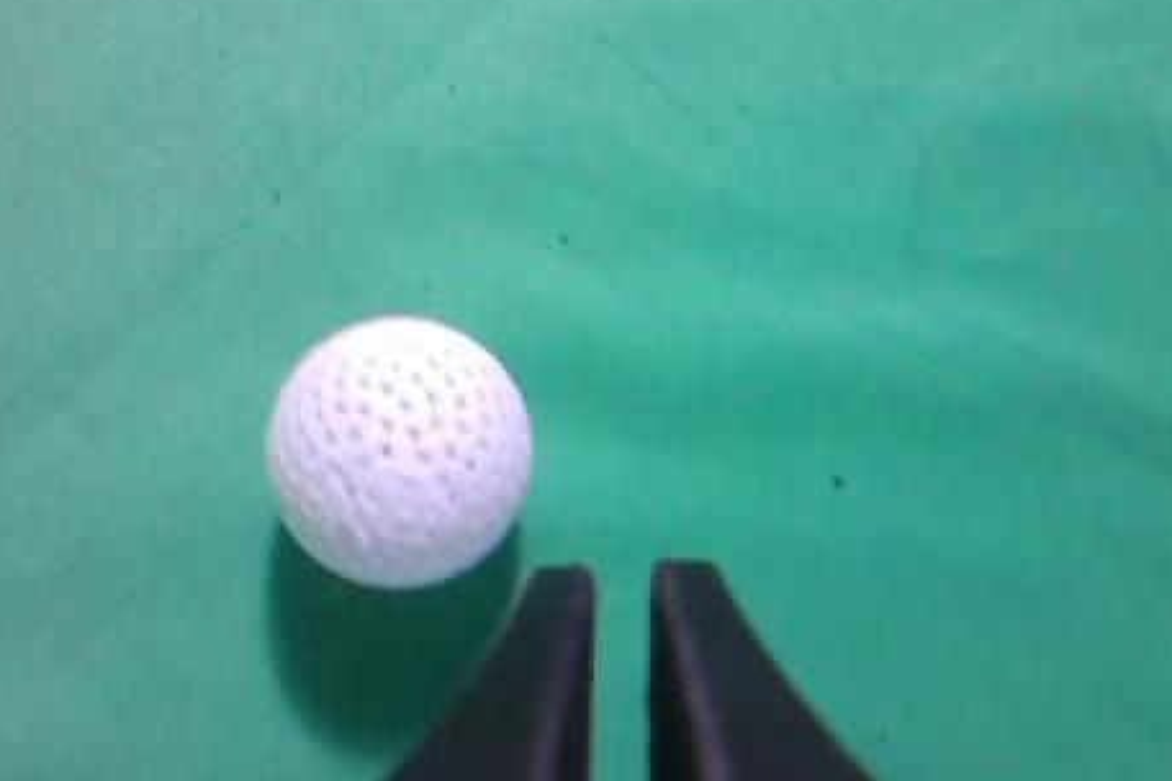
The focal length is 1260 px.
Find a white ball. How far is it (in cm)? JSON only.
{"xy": [399, 448], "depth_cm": 17.2}
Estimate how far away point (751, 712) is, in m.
0.089
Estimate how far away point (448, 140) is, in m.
0.224
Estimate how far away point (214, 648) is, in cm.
20.4
